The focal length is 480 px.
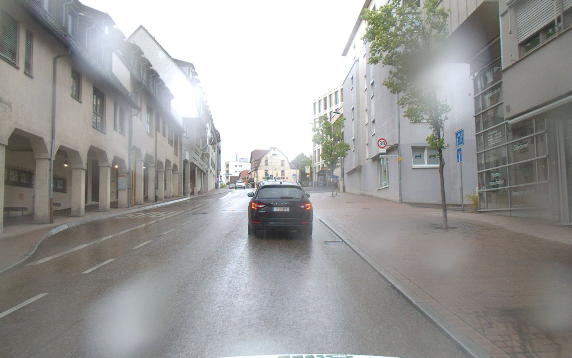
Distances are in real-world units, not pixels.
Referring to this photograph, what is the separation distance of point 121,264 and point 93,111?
618 inches

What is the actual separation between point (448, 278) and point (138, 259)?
597 centimetres

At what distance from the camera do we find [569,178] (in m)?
12.7

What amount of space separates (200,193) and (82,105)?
37.8m

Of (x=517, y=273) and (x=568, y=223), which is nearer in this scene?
(x=517, y=273)

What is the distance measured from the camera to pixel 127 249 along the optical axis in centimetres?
1130

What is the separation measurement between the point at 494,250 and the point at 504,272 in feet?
7.30

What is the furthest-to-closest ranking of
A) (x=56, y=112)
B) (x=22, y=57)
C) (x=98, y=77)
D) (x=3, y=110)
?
1. (x=98, y=77)
2. (x=56, y=112)
3. (x=22, y=57)
4. (x=3, y=110)

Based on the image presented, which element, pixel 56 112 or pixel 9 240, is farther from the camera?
pixel 56 112

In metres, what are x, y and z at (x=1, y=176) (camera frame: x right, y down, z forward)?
(-8.80, 0.00, 14.62)

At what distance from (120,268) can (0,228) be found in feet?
26.7

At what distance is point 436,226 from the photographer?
14.3m

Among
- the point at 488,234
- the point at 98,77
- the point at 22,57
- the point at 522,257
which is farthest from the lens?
the point at 98,77

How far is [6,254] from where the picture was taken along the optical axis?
36.1 feet

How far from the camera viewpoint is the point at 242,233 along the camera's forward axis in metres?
13.8

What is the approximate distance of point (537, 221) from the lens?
1392cm

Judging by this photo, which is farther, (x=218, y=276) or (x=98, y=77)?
(x=98, y=77)

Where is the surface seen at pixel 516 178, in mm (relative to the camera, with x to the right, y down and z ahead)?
(7777, 68, 16598)

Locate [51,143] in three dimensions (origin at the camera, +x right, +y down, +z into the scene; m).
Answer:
(-8.99, -1.17, 18.10)

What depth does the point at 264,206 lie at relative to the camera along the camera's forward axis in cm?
1222

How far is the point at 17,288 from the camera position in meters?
7.34

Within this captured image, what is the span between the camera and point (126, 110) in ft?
93.0

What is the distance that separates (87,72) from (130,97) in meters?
7.09
